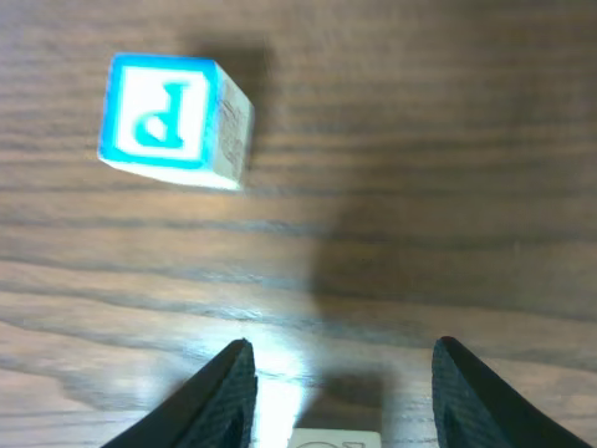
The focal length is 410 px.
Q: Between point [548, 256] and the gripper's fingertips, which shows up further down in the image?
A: the gripper's fingertips
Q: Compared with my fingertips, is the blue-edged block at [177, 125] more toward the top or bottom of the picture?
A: top
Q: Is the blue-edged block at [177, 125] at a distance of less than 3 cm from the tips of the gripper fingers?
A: no
